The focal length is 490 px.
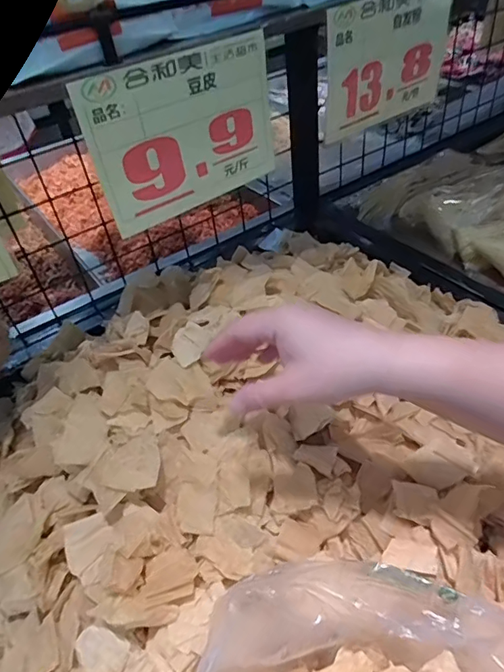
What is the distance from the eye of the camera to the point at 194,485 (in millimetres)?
464

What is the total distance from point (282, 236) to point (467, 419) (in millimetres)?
649

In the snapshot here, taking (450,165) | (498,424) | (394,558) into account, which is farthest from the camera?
(450,165)

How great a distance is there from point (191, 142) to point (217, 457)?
32.7cm

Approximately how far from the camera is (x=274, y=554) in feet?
1.414

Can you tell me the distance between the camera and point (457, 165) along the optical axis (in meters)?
1.055

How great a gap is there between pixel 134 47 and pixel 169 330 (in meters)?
0.297

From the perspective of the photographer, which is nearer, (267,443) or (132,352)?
(267,443)

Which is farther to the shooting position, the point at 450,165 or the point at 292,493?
the point at 450,165

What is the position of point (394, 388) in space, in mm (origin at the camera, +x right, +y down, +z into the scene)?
(96, 35, 328)

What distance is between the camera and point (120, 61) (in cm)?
44.5

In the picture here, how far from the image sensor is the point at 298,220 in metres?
0.997

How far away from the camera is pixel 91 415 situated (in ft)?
1.752

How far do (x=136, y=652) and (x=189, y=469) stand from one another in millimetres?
150

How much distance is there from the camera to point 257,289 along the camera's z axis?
588 millimetres

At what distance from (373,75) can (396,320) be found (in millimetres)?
312

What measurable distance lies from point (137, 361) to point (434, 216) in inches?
23.63

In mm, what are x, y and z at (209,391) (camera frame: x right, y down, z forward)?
(-44, 59, 515)

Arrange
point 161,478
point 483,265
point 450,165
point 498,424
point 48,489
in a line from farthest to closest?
point 450,165 > point 483,265 > point 48,489 > point 161,478 > point 498,424

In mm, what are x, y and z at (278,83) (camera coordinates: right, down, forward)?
(46, -434, 840)

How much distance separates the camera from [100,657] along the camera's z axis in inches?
15.71

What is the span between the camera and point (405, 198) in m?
0.966

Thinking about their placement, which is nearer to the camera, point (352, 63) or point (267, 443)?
point (267, 443)
